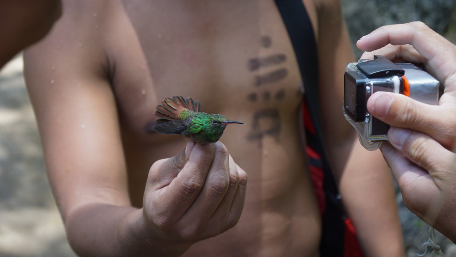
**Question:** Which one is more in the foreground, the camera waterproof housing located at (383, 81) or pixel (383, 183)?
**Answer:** The camera waterproof housing located at (383, 81), I think.

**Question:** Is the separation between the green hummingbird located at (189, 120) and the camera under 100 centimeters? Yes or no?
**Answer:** Yes.

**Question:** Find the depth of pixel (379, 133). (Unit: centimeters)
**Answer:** Approximately 57.4 centimeters.

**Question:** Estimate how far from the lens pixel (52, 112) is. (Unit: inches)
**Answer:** Depth: 26.9 inches.

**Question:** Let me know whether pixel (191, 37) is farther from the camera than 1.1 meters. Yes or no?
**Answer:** No.

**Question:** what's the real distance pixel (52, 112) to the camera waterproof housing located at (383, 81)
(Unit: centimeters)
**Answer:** That's roughly 32.6 centimeters.

